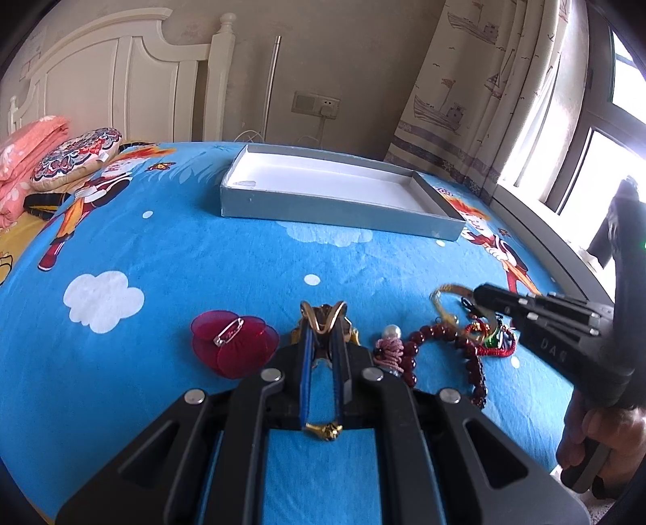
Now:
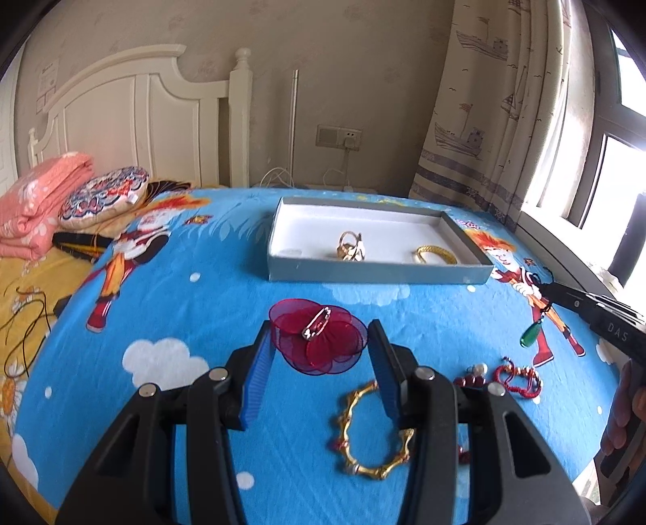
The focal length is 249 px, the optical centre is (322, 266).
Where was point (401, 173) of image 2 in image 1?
[377, 144]
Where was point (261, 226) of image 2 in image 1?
[223, 171]
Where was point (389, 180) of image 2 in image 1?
[363, 149]
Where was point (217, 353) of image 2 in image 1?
[155, 283]
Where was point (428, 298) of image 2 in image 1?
[392, 244]
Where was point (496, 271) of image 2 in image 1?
[467, 232]
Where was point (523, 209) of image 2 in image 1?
[499, 182]
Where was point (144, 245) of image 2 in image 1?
[105, 190]
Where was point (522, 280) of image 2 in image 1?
[495, 245]
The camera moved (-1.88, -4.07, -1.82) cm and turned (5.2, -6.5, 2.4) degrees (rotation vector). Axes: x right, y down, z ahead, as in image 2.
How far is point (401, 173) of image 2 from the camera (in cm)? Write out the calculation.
Same point in image 1: (377, 144)
Lens distortion: too large to triangulate
Depth by eye ≈ 99.3 cm
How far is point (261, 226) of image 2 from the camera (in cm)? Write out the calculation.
Same point in image 1: (223, 171)
Lens distortion: too large to triangulate
Depth by eye ≈ 36.4 cm
